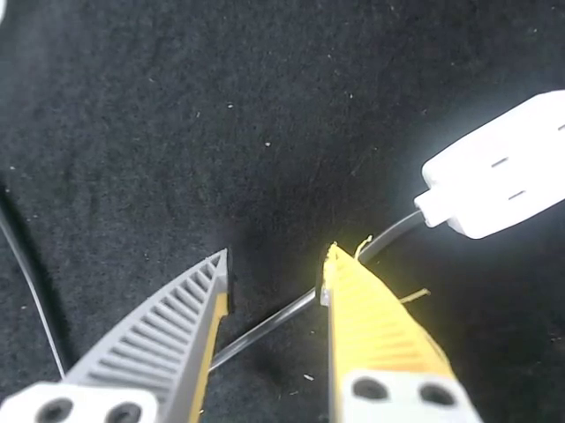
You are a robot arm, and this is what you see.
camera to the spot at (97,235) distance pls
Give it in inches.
about 5.5in
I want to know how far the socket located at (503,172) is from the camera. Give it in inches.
about 4.9in
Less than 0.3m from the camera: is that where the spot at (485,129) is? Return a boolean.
true
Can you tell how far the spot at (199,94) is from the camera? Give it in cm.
about 13.6cm
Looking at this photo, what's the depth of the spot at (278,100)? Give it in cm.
about 13.7cm
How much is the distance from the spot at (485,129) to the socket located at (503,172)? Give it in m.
about 0.014m
